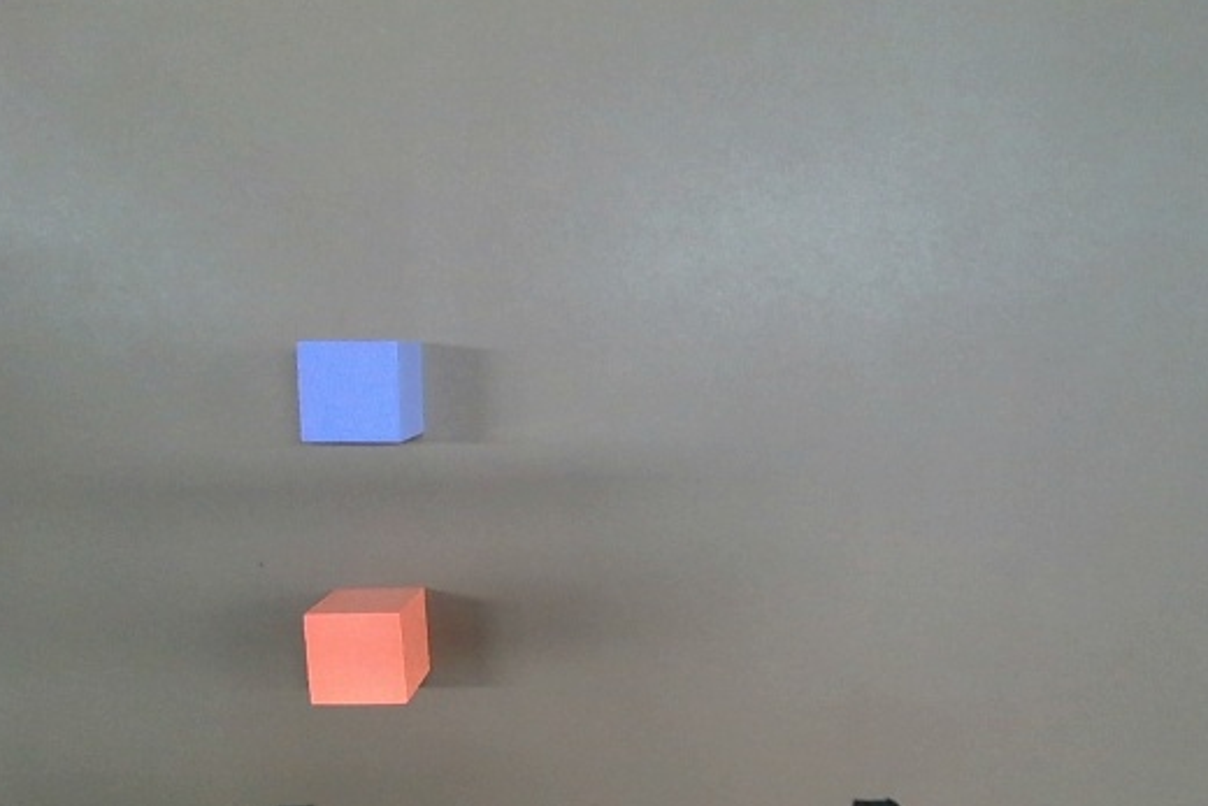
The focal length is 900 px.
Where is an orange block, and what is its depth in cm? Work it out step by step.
Position in the image: (363, 644)
Opposite edges: (305, 646), (430, 646)
Span in the image = 430 - 305 = 125 px
Real span: about 8.0 cm
Depth = focal length * real span / span in the image = 900 * 8.0 / 125 = 57.6 cm
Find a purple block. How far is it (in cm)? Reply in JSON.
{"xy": [361, 391], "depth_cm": 53.1}
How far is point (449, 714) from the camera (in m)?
0.64
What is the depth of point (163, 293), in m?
0.59
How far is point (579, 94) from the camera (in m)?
0.56
